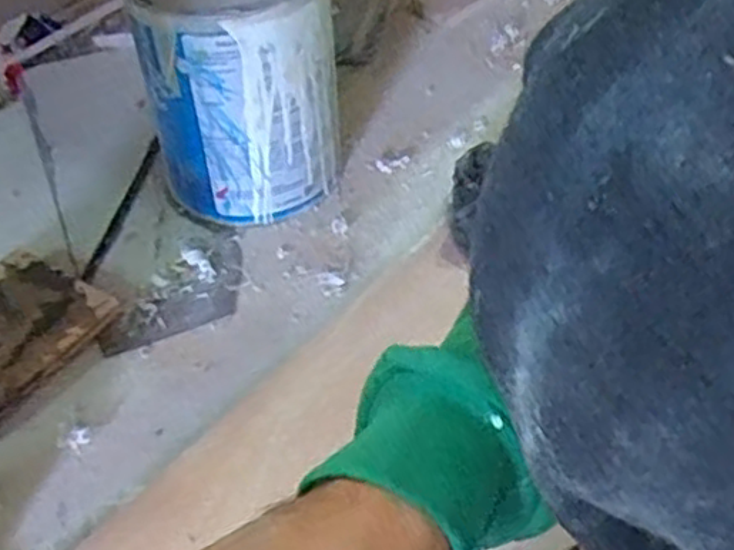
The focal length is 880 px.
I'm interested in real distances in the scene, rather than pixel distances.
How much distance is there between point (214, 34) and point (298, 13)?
65 millimetres

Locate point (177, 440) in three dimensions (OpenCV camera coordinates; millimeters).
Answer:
(-138, 121, 639)

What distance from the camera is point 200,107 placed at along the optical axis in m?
0.698

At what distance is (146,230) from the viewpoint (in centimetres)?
78.8

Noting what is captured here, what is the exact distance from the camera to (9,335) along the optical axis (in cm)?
67.4

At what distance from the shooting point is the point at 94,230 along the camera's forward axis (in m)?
0.802

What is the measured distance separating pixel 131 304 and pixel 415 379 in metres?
0.463

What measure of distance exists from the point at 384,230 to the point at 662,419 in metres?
0.639

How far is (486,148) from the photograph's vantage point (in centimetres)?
76.1

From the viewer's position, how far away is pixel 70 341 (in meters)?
0.674

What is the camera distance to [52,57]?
0.986 meters

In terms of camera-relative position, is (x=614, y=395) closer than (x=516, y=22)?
Yes

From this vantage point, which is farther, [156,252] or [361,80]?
[361,80]

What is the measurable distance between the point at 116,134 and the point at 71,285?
9.85 inches

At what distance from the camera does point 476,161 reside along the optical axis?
0.758 metres

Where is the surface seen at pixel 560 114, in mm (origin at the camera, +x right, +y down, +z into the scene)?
(34, -28, 155)

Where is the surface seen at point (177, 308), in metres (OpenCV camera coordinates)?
(-0.155, 0.027, 0.719)

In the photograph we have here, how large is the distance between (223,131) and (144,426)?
24.3cm

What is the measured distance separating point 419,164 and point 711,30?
70.6 centimetres

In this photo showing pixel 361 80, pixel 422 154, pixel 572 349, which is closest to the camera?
pixel 572 349

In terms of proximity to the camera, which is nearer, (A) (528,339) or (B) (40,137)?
(A) (528,339)

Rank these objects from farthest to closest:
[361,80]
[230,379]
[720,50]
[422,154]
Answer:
[361,80] → [422,154] → [230,379] → [720,50]

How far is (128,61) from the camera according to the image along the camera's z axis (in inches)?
38.64
